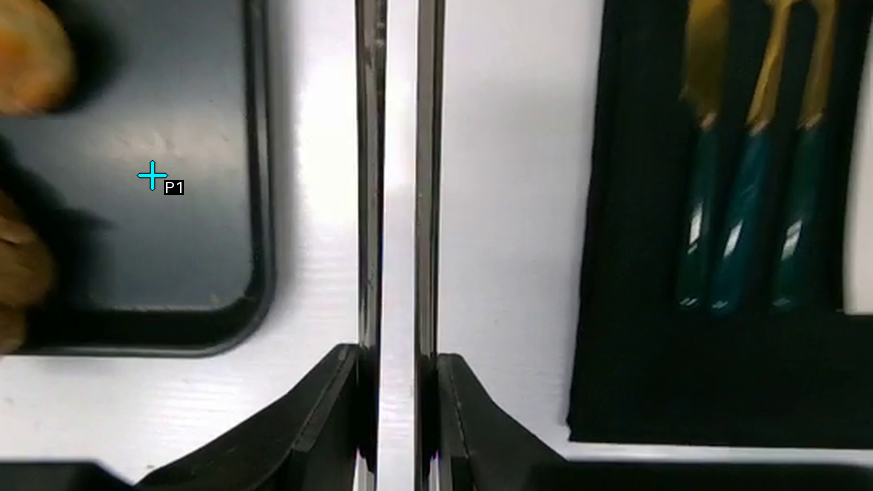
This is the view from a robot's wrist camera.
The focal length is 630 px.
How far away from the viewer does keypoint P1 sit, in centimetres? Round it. 28
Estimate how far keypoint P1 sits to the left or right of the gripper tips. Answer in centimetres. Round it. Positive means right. -12
